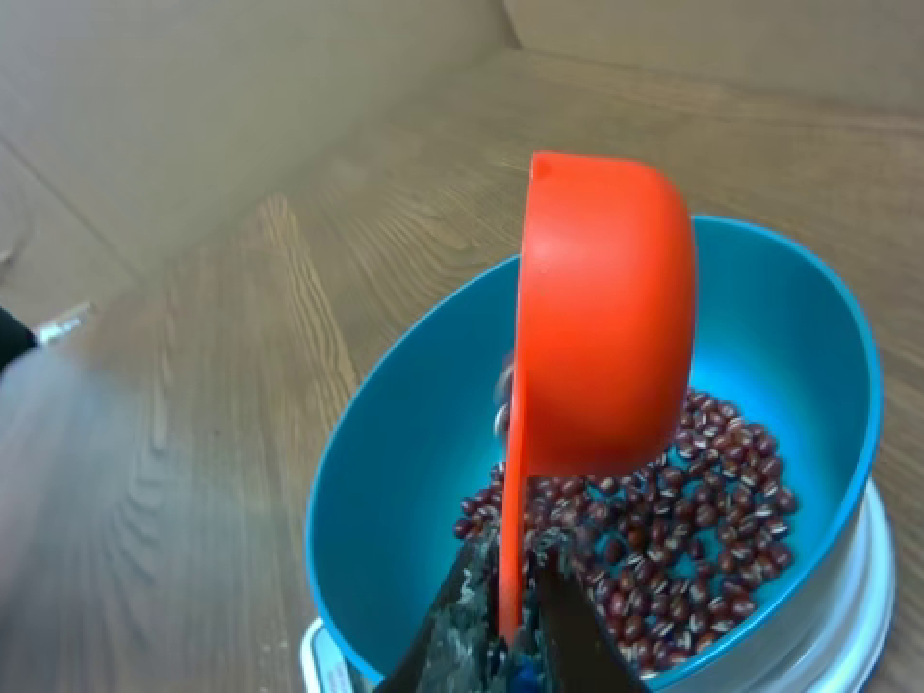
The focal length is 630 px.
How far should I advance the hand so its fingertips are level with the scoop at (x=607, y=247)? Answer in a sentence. The axial distance from the jaws to the scoop is 2.4 centimeters.
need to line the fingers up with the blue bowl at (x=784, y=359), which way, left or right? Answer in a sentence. To line up with the blue bowl, the gripper must shift right.
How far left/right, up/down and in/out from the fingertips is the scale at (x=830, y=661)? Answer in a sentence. From the current fingertip position, the scale is reached by moving 8.3 centimeters right, 8.0 centimeters down and 4.8 centimeters forward.
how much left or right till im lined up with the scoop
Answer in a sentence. Measured left/right from the fingertips, the scoop sits 1.2 centimeters right.
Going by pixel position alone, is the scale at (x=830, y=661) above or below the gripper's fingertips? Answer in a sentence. The scale at (x=830, y=661) appears below the gripper's fingertips in the frame.
